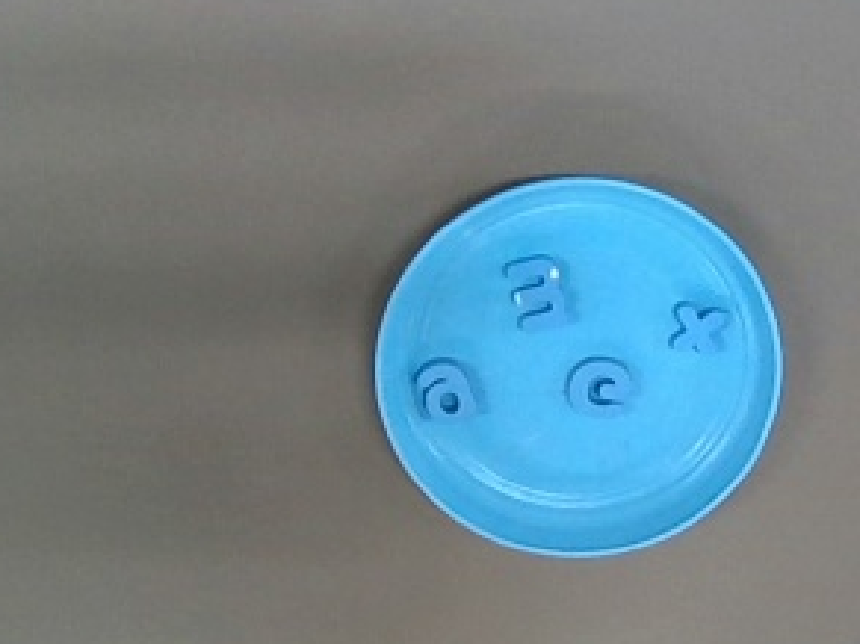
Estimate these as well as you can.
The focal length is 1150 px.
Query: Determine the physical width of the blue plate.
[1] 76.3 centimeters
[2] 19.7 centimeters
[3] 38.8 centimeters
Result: 2
